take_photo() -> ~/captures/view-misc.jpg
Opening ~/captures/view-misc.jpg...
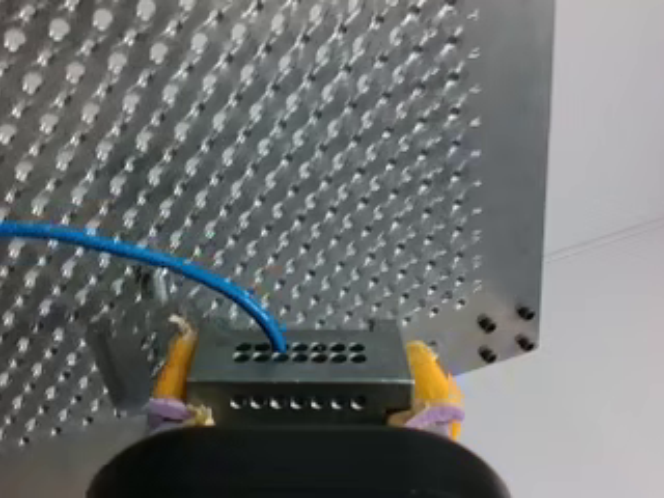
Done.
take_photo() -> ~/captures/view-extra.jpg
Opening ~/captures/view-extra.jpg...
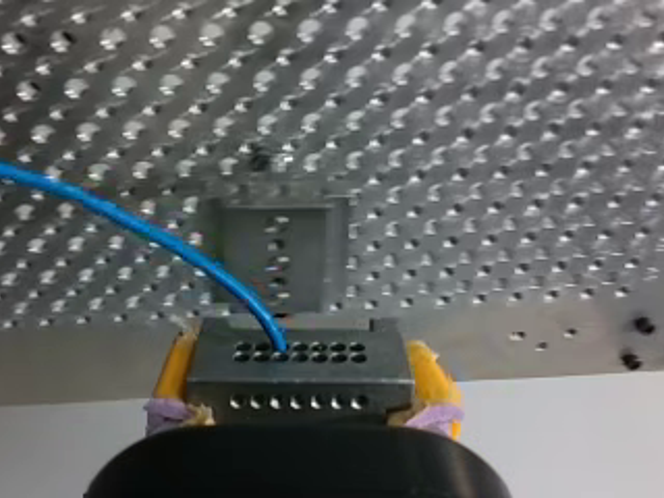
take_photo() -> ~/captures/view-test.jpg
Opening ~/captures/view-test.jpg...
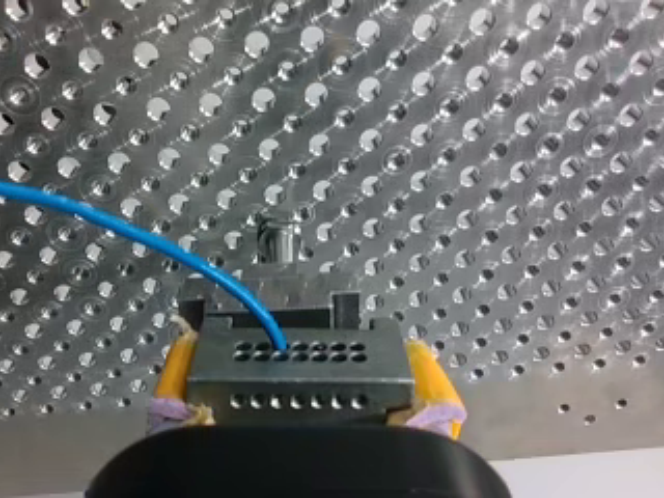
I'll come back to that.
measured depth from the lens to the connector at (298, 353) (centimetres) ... 12
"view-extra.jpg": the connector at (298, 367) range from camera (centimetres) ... 11
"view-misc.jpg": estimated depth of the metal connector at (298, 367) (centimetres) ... 11
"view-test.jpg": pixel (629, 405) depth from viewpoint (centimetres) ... 33
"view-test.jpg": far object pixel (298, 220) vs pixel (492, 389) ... pixel (492, 389)
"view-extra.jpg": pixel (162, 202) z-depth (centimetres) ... 30
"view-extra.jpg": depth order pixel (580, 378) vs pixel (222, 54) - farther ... pixel (580, 378)
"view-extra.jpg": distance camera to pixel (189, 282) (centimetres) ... 33
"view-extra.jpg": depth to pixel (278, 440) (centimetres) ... 8
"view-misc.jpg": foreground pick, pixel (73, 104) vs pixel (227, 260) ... pixel (73, 104)
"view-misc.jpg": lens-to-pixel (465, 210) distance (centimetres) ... 40
